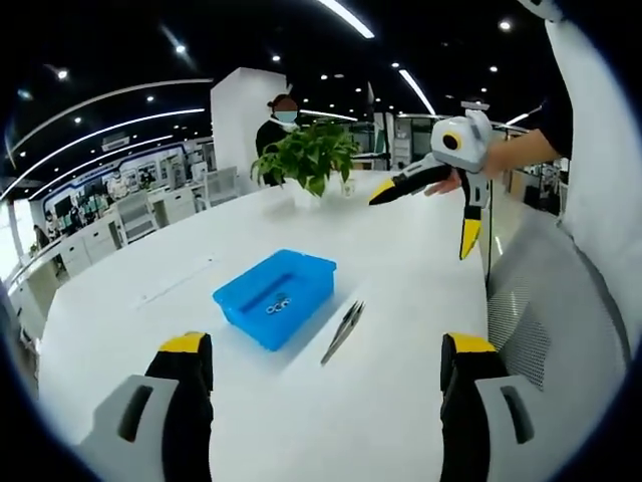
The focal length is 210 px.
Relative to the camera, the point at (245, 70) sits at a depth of 94.1 inches.
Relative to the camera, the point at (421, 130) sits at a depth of 177.3 inches.
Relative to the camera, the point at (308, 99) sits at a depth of 172.2 inches.
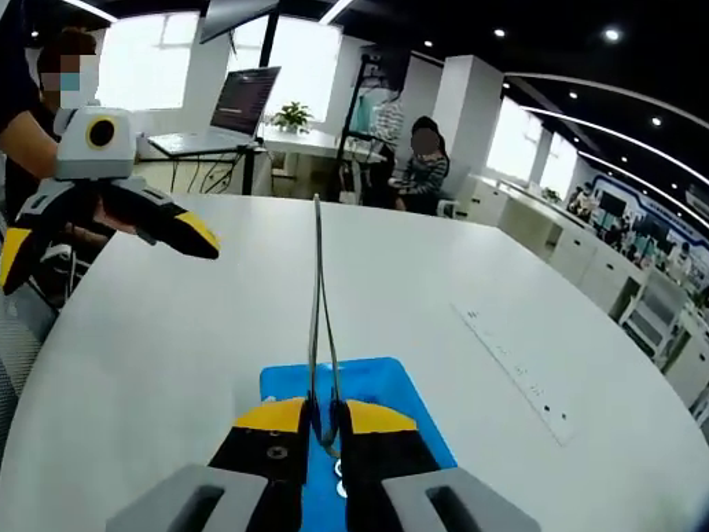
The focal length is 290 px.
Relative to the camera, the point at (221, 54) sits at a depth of 120.2 inches.
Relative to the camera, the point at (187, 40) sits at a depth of 107.9 inches.
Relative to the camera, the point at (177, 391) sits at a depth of 8.2 inches.
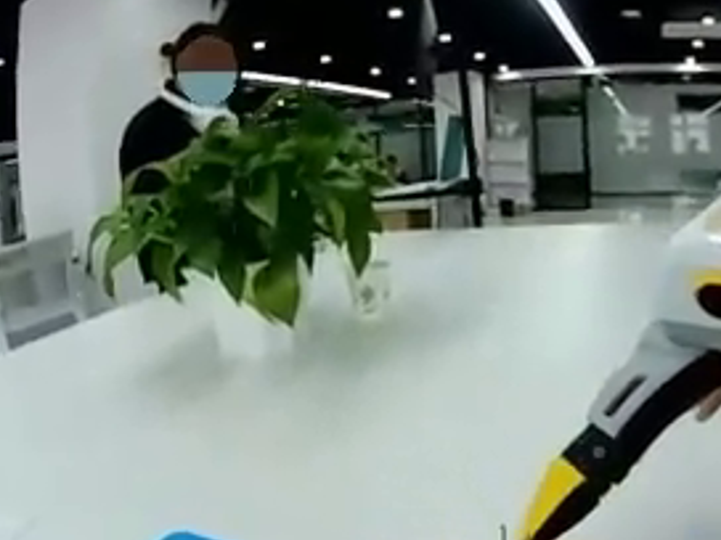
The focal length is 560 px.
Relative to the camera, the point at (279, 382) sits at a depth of 24.9 inches.
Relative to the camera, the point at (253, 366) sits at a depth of 27.6 inches.
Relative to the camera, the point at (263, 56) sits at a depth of 205.5 inches.
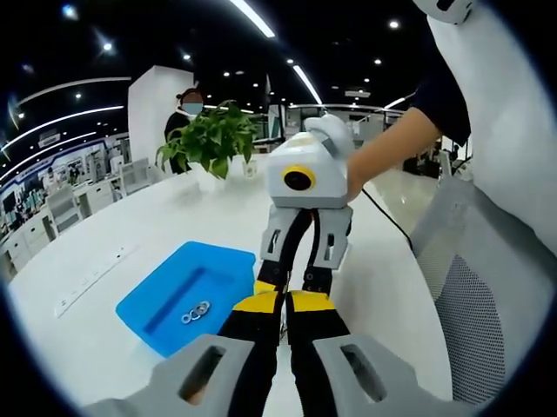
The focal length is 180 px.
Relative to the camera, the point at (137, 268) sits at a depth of 10.1 inches.
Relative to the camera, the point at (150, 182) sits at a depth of 85.4 inches.
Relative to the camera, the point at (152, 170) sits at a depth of 95.2 inches.
